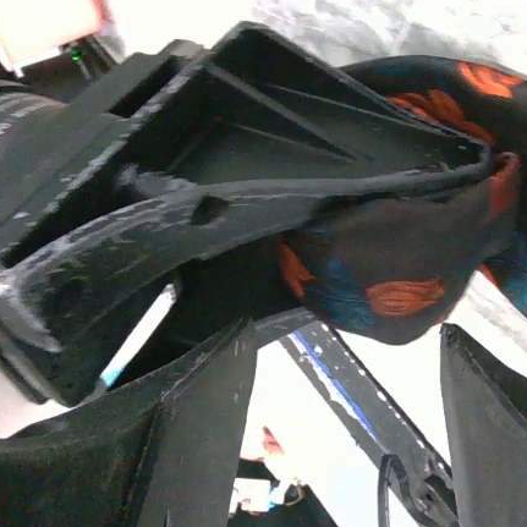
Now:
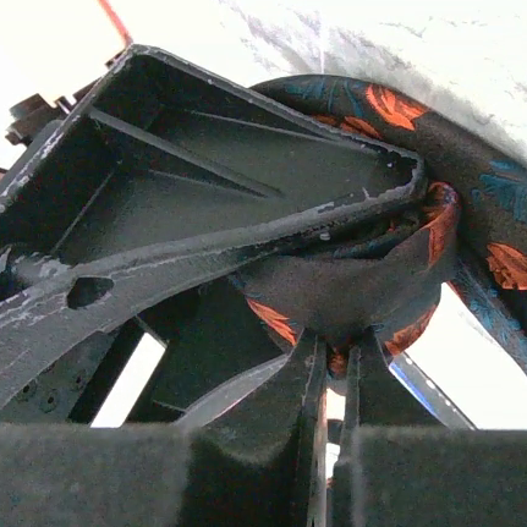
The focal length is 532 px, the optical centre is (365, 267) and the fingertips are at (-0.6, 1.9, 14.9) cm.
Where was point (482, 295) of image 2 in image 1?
out of view
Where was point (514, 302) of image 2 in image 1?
out of view
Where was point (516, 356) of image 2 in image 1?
out of view
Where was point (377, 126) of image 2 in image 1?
[464, 98]
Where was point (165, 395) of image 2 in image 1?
[182, 331]
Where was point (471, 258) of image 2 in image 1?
out of view
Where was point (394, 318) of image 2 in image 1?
[450, 269]
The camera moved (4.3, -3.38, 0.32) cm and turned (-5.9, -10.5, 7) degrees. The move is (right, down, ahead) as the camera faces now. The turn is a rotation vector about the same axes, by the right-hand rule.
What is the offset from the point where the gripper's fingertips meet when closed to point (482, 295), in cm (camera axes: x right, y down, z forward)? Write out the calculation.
In image 1: out of view, so can't triangulate
Depth ≈ 14.4 cm
Right of the camera = (x - centre x) · depth / focal length = (482 - 365) · 14.4 / 532 = 3.2 cm
Down from the camera = (y - centre y) · depth / focal length = (295 - 267) · 14.4 / 532 = 0.8 cm
Offset = (right, down, depth) - fingertips = (3.2, 0.8, 14.4) - (-0.6, 1.9, 14.9) = (3.8, -1.1, -0.5) cm
Between the fingers? maybe
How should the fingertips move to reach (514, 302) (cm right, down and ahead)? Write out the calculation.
In image 1: out of view, so can't triangulate
Depth ≈ 13.2 cm
Right of the camera = (x - centre x) · depth / focal length = (514 - 365) · 13.2 / 532 = 3.7 cm
Down from the camera = (y - centre y) · depth / focal length = (302 - 267) · 13.2 / 532 = 0.9 cm
Offset = (right, down, depth) - fingertips = (3.7, 0.9, 13.2) - (-0.6, 1.9, 14.9) = (4.3, -1.0, -1.7) cm
Between the fingers? no
